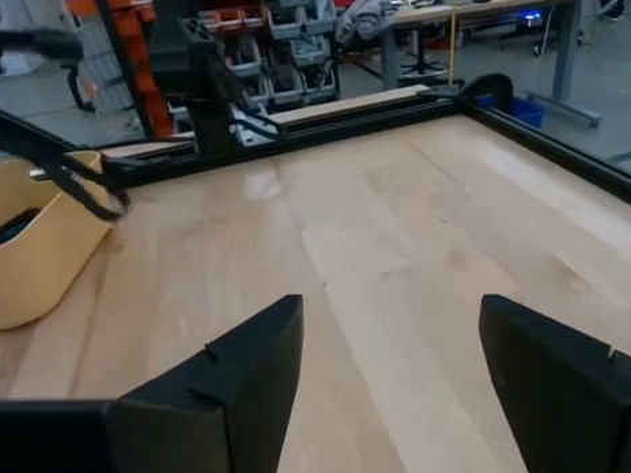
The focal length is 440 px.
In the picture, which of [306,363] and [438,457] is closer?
[438,457]

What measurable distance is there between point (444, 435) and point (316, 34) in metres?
2.046

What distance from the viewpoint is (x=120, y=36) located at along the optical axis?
218.4 cm

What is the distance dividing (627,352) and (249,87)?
6.723 ft

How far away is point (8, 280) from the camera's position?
0.347 meters

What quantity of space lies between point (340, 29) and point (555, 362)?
2.165 metres

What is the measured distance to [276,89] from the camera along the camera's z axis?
2.165m

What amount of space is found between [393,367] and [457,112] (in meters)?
0.480

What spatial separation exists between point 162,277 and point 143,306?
0.121 feet

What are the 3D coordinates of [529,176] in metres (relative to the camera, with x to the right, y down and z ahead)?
(0.231, -0.065, 0.459)

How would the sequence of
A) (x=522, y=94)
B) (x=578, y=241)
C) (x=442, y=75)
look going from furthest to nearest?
(x=442, y=75)
(x=522, y=94)
(x=578, y=241)

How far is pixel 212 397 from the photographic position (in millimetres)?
60

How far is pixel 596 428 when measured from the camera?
6.1 centimetres

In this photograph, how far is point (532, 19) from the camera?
391.1cm

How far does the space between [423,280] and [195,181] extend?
13.72 inches

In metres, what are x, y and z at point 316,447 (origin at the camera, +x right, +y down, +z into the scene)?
(0.001, 0.118, 0.245)

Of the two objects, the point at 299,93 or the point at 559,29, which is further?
the point at 559,29

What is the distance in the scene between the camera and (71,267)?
0.410m

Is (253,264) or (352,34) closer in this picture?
(253,264)

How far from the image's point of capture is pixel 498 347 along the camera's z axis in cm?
9.3

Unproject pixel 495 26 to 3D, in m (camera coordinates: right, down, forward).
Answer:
(1.852, -2.161, 4.380)

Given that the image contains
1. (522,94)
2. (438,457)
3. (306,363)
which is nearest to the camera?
(438,457)

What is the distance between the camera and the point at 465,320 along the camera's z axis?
30.5 centimetres
